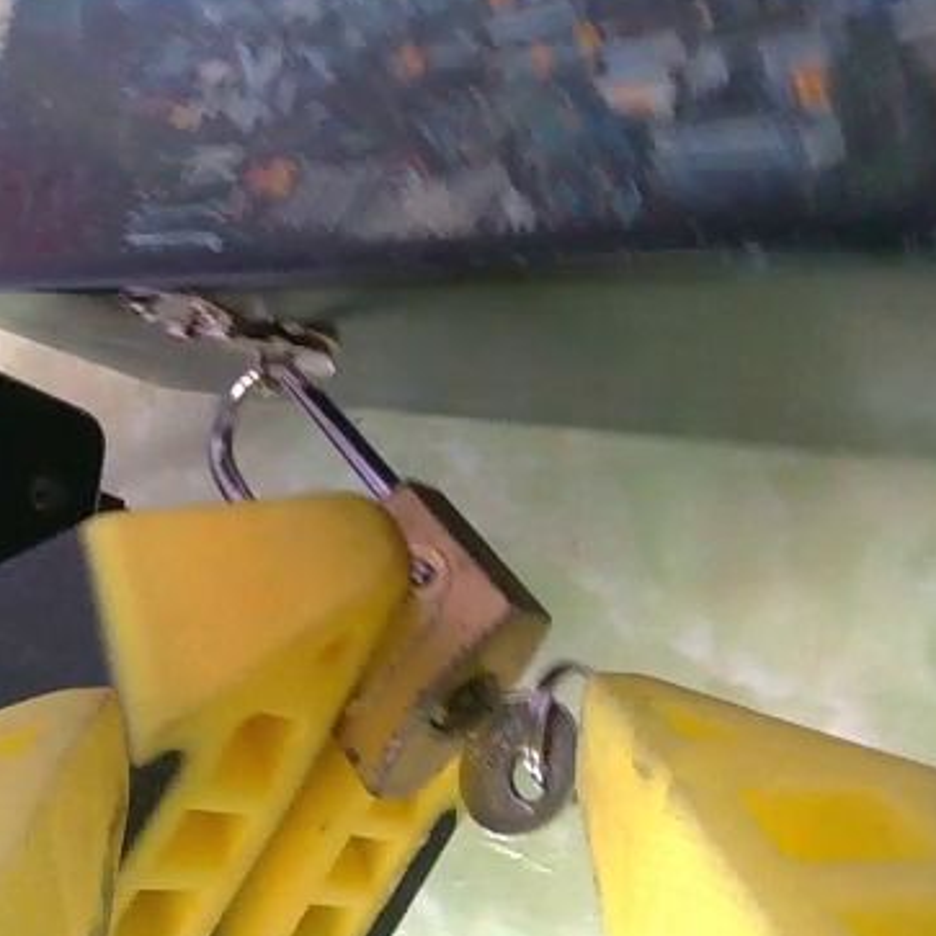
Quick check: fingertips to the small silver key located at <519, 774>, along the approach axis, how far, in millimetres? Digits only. 11
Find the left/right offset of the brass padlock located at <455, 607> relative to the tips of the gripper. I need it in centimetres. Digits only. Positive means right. +1.3
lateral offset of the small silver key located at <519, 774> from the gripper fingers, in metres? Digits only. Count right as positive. +0.019
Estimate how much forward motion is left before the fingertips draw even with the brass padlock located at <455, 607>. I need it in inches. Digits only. 0.9
